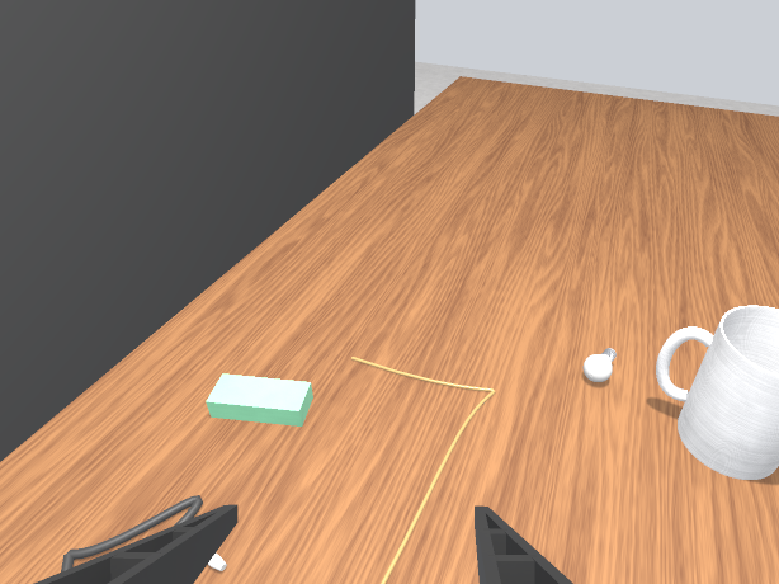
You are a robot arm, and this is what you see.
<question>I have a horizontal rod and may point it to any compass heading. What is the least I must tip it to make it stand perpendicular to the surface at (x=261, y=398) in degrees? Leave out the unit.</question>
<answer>90</answer>
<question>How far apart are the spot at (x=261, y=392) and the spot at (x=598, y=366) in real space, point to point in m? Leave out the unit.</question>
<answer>0.290</answer>
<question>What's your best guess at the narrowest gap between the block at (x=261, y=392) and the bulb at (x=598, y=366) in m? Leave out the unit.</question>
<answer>0.243</answer>
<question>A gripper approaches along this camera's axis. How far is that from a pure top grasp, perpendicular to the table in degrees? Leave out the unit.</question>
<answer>53</answer>
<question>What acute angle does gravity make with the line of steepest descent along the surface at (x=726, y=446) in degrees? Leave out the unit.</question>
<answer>2</answer>
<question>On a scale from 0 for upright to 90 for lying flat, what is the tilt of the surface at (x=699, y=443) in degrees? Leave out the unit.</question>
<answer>2</answer>
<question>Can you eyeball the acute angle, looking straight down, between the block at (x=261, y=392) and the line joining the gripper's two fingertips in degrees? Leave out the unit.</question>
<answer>5</answer>
